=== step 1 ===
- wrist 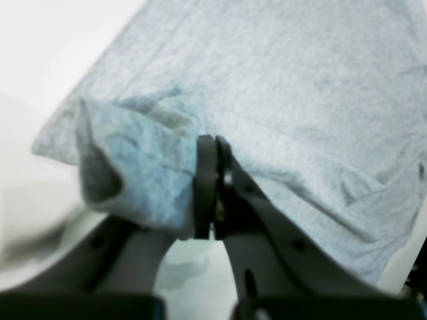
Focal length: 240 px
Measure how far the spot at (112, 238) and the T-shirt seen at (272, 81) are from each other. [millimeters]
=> 189 mm
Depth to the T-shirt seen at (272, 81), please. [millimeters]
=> 214 mm
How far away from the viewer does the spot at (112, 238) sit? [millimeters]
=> 70 mm
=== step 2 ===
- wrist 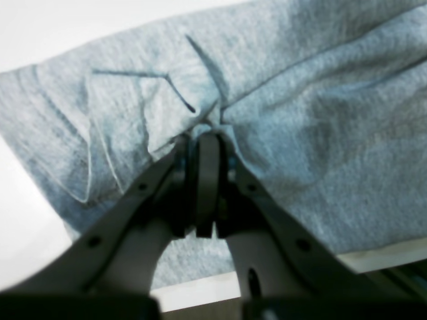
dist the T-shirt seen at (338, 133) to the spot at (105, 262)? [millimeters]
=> 144 mm
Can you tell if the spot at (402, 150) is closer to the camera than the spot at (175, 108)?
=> no
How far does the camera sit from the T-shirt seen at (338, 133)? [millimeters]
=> 150 mm
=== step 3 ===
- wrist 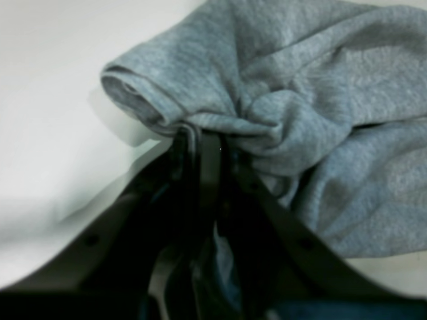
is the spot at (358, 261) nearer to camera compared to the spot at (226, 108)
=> no
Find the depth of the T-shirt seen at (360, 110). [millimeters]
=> 141 mm
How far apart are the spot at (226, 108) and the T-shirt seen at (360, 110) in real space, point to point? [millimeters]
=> 82 mm
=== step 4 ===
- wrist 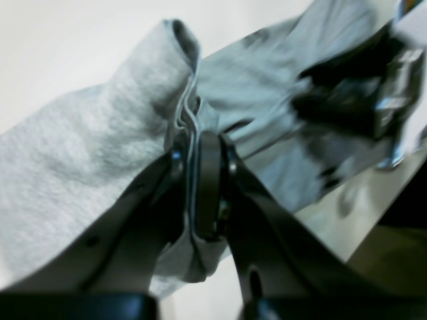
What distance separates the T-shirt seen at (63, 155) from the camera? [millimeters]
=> 202 mm
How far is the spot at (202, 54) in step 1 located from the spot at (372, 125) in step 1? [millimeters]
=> 287 mm
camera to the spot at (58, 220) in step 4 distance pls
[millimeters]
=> 199 mm
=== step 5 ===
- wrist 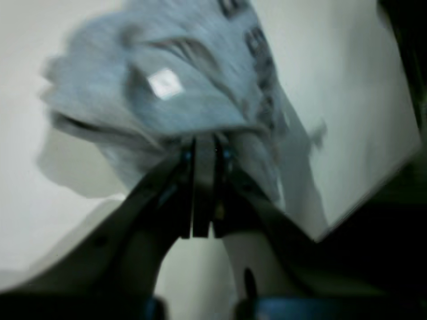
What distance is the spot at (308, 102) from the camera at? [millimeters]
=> 352 mm
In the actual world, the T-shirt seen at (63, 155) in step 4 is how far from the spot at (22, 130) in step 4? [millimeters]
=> 40 mm
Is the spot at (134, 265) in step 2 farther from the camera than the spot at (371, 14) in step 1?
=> no
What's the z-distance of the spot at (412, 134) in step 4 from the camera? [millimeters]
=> 186 mm
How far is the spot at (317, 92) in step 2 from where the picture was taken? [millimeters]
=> 146 mm
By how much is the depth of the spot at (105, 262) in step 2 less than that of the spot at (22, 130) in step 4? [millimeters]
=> 144 mm
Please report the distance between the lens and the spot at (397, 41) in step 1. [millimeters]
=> 320 mm
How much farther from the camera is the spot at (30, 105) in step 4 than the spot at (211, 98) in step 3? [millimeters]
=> 101 mm
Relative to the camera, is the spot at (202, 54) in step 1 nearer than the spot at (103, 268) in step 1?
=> no
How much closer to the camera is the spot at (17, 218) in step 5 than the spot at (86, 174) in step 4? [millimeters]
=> 31 mm
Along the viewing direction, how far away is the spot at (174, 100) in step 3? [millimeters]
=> 104 mm
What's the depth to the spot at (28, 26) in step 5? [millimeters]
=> 188 mm
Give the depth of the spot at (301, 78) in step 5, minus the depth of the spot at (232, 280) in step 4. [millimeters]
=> 97 mm
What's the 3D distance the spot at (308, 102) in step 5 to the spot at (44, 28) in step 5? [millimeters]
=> 319 mm
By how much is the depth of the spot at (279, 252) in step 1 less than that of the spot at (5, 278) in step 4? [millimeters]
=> 122 mm
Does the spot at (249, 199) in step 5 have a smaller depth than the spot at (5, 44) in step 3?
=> yes
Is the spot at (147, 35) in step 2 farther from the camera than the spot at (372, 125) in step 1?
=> no
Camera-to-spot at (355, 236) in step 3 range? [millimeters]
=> 157 mm
